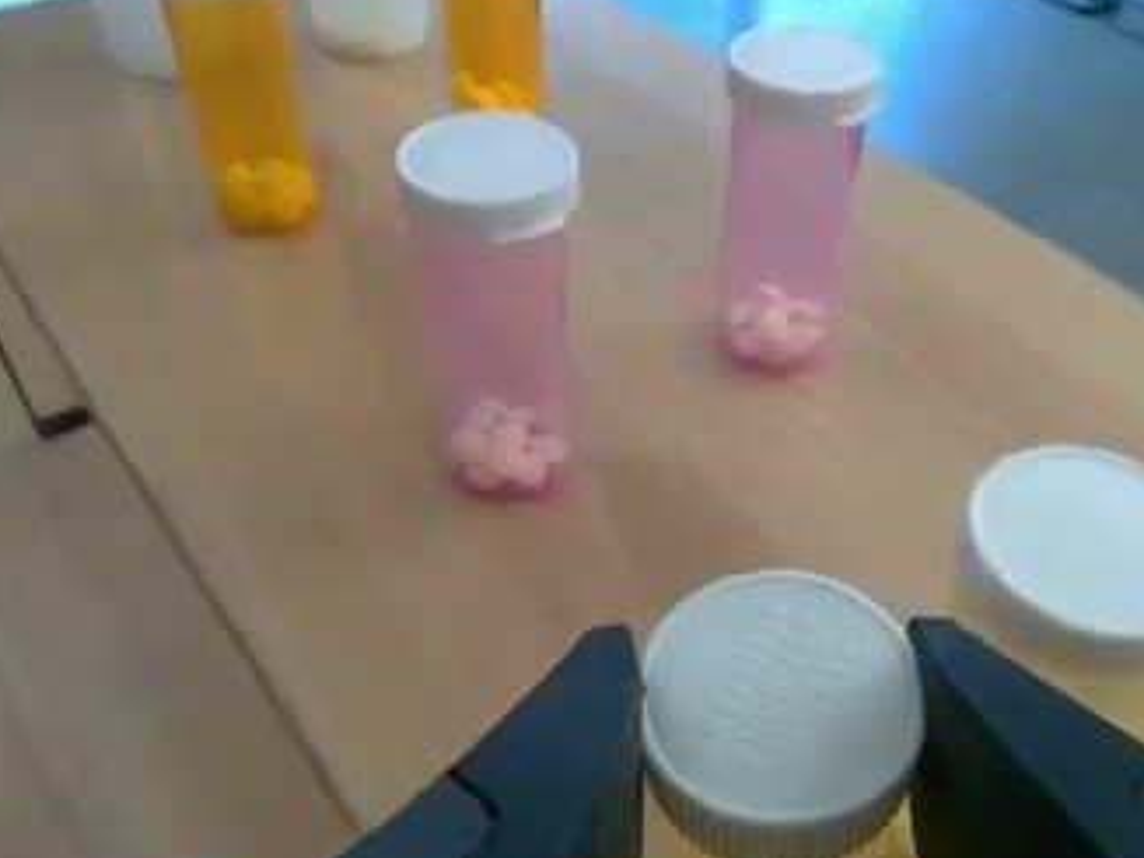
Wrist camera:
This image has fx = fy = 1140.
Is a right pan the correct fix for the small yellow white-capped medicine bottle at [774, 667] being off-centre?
Yes
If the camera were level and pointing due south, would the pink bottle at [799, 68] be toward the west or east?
West
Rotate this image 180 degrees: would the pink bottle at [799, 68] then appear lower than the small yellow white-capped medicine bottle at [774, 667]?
Yes
